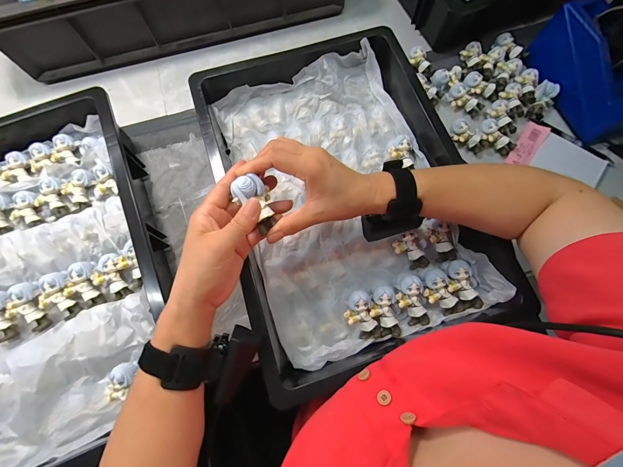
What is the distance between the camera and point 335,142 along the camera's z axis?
0.43 m

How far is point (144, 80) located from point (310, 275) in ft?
1.43

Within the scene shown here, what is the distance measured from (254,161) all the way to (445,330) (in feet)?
0.75

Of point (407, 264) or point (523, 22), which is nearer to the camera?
point (407, 264)

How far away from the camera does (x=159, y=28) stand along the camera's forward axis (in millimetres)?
457

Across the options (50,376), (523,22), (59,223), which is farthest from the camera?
(523,22)

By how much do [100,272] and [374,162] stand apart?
1.263ft

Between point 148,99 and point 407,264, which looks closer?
point 407,264

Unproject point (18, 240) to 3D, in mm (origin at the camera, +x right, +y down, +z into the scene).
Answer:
(-352, 9, 346)

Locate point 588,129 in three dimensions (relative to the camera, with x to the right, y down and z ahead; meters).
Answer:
(0.387, -0.145, 0.402)

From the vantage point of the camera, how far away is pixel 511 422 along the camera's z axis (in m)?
0.18

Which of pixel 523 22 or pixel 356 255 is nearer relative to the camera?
pixel 356 255

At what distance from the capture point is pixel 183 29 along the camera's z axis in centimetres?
46.9

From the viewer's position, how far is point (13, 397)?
1.001ft

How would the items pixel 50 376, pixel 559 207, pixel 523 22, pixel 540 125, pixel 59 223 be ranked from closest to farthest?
pixel 559 207 → pixel 50 376 → pixel 59 223 → pixel 540 125 → pixel 523 22

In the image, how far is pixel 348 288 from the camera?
378mm

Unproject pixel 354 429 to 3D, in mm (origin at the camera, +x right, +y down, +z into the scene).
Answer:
(34, 155, 229)

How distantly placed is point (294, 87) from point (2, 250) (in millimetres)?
433

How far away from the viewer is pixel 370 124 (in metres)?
0.44

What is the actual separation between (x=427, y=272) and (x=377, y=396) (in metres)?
0.17

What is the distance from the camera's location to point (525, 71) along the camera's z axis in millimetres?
429

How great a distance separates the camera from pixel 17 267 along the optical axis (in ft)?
1.13

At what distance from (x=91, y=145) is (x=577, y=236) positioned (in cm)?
56.4
